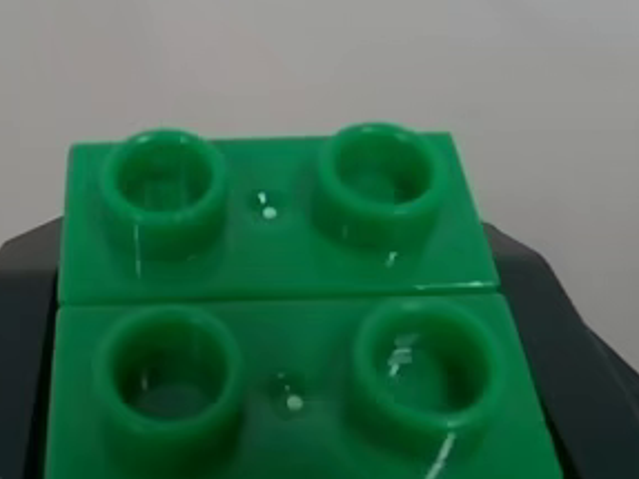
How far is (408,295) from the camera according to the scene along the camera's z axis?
71 millimetres

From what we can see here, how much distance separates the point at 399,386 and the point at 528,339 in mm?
13

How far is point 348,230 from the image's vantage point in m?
0.071

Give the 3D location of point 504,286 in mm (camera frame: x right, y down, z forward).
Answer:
(15, 4, 77)

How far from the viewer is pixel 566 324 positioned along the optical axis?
0.247ft

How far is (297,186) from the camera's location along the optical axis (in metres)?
0.075

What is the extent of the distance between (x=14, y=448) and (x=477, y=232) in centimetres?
4.1

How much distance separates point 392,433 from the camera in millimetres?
61

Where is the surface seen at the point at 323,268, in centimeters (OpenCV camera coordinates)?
(0.0, 0.2, 7.0)

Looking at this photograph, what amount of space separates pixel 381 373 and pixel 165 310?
0.016 meters

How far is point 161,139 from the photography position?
0.232 feet

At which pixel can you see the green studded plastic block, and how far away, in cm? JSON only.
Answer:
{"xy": [286, 377], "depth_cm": 6.5}

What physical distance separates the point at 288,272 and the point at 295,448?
0.047ft

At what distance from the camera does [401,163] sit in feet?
0.248

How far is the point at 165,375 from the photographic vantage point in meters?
0.064
